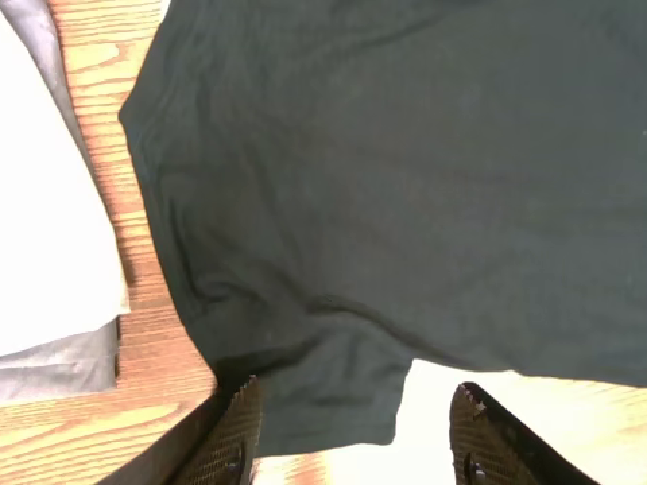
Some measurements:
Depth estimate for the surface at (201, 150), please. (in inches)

13.5 inches

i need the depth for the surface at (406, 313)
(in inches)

14.6 inches

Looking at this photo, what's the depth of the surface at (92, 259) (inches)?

12.3 inches

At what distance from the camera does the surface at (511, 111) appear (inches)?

13.7 inches

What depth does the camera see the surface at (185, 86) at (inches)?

13.2 inches

